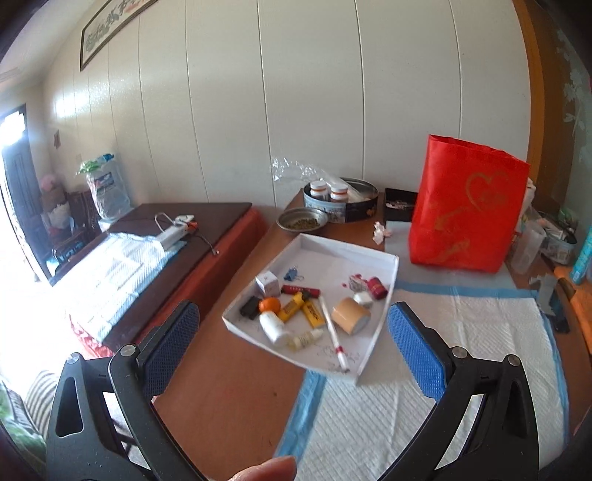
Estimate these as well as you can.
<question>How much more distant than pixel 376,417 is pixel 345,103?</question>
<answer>0.487 m</answer>
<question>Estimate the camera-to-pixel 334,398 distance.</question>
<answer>0.271 m</answer>
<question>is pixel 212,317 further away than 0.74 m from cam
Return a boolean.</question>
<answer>False</answer>
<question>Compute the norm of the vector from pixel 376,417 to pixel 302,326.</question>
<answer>0.209 m</answer>
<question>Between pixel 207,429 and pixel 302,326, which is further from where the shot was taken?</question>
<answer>Pixel 302,326</answer>
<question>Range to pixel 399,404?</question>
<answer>0.244 m</answer>
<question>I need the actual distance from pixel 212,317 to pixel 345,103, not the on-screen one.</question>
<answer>0.812 m</answer>
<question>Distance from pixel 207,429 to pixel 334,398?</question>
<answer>0.195 m</answer>
